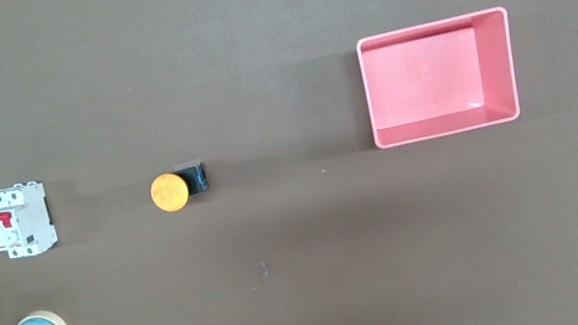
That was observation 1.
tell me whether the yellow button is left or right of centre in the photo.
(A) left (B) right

(A) left

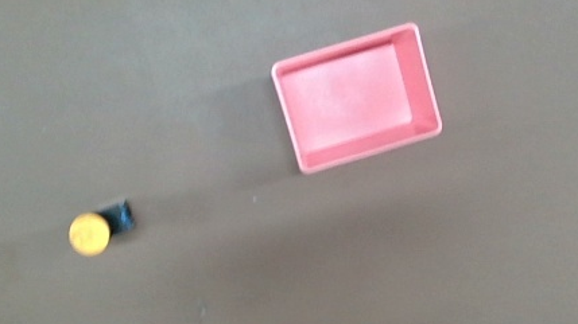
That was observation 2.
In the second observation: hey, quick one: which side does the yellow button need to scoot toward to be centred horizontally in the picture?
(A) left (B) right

(B) right

